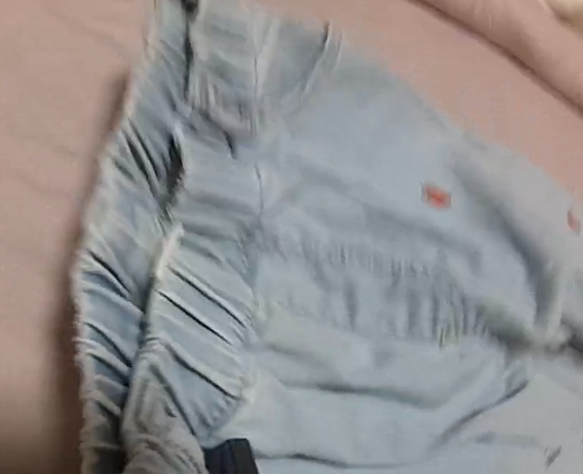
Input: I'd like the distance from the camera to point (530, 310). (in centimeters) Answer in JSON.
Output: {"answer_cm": 20.4}
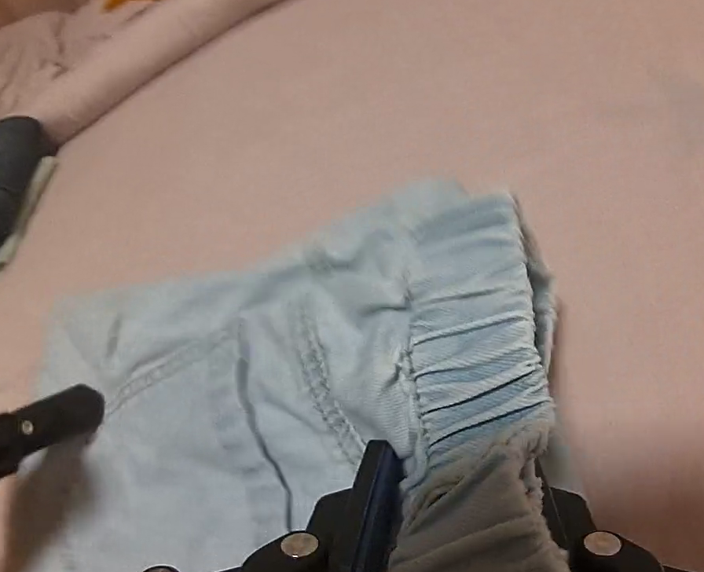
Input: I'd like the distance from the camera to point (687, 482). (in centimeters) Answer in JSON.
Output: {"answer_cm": 10.4}
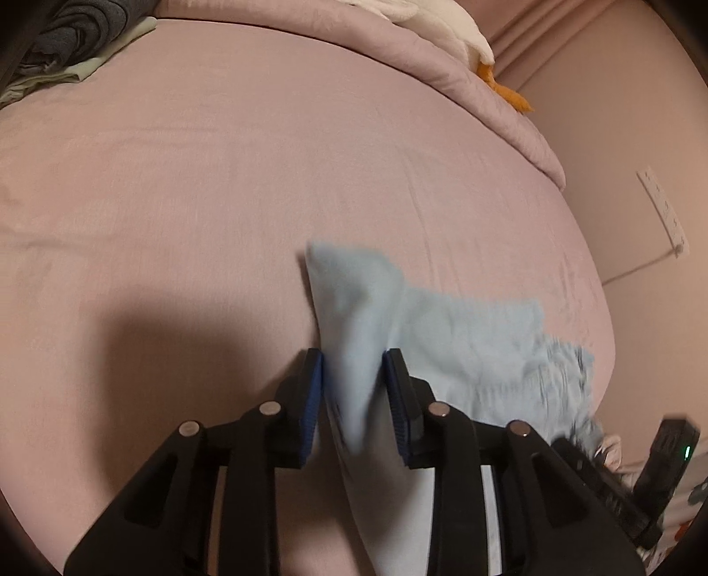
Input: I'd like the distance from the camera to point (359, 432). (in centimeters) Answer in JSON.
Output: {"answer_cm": 10.5}
